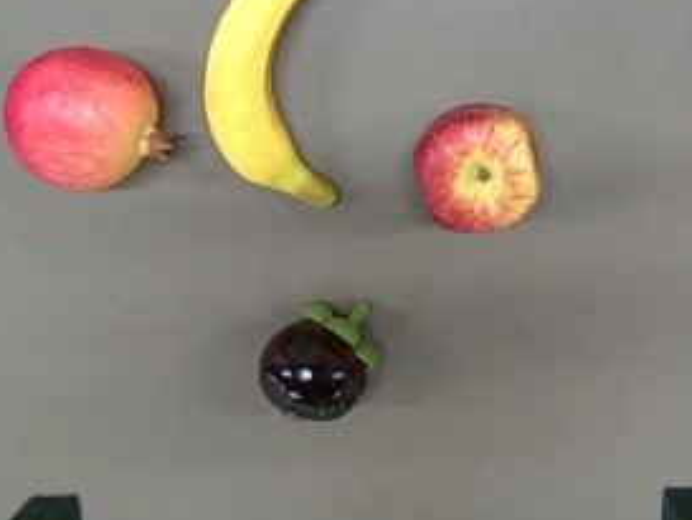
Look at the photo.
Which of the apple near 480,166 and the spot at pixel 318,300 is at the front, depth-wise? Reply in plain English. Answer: Between the apple near 480,166 and the spot at pixel 318,300, the one more in the foreground is the apple near 480,166.
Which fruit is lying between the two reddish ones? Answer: The yellow banana.
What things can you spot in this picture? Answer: I can see a pomegranate, a banana, an apple, a dark glossy mangosteen-like fruit with green leaves, and dark gripper tips at the bottom edge.
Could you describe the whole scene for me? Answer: Four pieces of fruit, or fruit models, are spread out on a plain grey surface seen from above. Three brightly coloured ones sit toward the top, and a dark, shiny round one with green leaves lies below them. Two dark gripper tips peek in at the bottom corners.
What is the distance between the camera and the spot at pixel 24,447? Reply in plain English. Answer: From where the picture was taken, the spot at pixel 24,447 is about 64.5 cm away.
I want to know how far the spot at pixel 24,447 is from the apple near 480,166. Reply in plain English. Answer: The estimated distance from the apple near 480,166 to the spot at pixel 24,447 is 34.2 cm.
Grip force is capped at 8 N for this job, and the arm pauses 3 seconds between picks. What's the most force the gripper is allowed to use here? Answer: 8 N.
